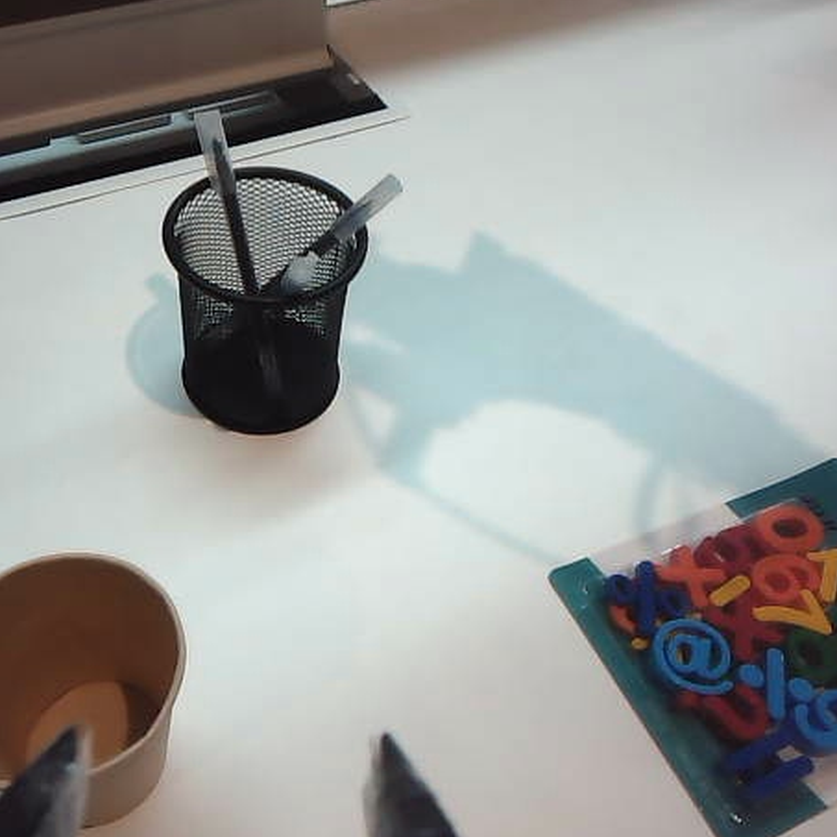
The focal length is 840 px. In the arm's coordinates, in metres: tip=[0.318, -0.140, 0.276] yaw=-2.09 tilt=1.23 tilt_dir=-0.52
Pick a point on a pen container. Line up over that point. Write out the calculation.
Pen container: pixel (261, 374)
Going straight down, the gripper lands: below the image
Error right in the image: about -0.015 m
Error up in the image: about 0.245 m
Image right, in the arm's axes = (cos(yaw), sin(yaw)) = (cos(-2.09), sin(-2.09)) = (-0.496, -0.868)
Image up, in the arm's axes = (-sin(yaw), cos(yaw)) = (0.868, -0.496)
Move = error right * image right + error up * image up = -0.015 * (-0.496, -0.868) + 0.245 * (0.868, -0.496) = (0.220, -0.108) m
Goal = tip + move = (0.318, -0.140) + (0.220, -0.108) = (0.538, -0.248) m
Distance to move = sqrt(0.220^2 + (-0.108)^2) = 0.245 m
Lined up before moving (within 0.02 m)? 0.245 >= 0.02, so no
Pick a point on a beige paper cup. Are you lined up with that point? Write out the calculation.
Beige paper cup: pixel (67, 640)
Going straight down, the gripper lands: below the image
Error right in the image: about -0.079 m
Error up in the image: about 0.110 m
Image right, in the arm's axes = (cos(yaw), sin(yaw)) = (cos(-2.09), sin(-2.09)) = (-0.496, -0.868)
Image up, in the arm's axes = (-sin(yaw), cos(yaw)) = (0.868, -0.496)
Move = error right * image right + error up * image up = -0.079 * (-0.496, -0.868) + 0.110 * (0.868, -0.496) = (0.135, 0.014) m
Goal = tip + move = (0.318, -0.140) + (0.135, 0.014) = (0.453, -0.126) m
Distance to move = sqrt(0.135^2 + 0.014^2) = 0.136 m
Lined up (within 0.02 m)? 0.136 >= 0.02, so no
